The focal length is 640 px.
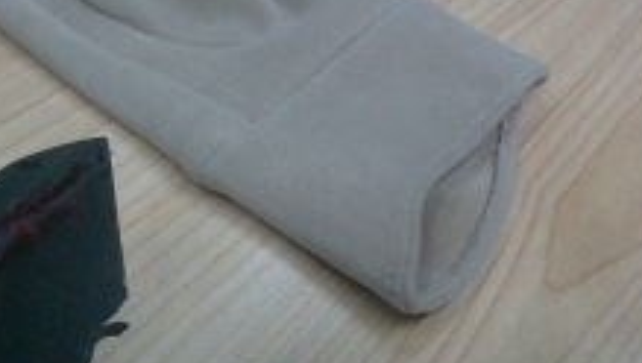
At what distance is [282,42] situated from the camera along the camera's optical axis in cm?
18.2

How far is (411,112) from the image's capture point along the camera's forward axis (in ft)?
0.517

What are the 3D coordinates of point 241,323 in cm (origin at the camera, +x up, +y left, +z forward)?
(-2.8, 1.5, 13.0)

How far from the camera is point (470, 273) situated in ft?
0.449

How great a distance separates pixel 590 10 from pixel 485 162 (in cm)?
8.2

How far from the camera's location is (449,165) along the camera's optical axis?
0.477 feet

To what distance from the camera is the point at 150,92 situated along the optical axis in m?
0.172

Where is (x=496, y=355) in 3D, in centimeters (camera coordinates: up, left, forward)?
(-3.4, -3.5, 12.5)

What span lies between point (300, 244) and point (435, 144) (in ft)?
0.130

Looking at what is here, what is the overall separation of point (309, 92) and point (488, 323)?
0.076m

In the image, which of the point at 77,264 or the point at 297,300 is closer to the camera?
the point at 77,264

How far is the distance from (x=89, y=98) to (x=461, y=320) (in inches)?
4.34

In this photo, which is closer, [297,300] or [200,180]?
[297,300]

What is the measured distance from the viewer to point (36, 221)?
72mm

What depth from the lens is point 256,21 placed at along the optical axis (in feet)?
0.614

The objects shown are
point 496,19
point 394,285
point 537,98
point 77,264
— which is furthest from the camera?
point 496,19

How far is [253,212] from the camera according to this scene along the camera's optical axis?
0.485 feet

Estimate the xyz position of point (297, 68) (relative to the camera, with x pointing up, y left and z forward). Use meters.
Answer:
(0.031, 0.006, 0.175)

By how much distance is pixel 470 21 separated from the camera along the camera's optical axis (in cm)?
19.4

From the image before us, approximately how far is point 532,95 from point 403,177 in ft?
0.181

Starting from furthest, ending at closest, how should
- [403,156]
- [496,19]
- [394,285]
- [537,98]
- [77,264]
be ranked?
1. [496,19]
2. [537,98]
3. [403,156]
4. [394,285]
5. [77,264]

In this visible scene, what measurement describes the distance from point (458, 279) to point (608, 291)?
1.28 inches
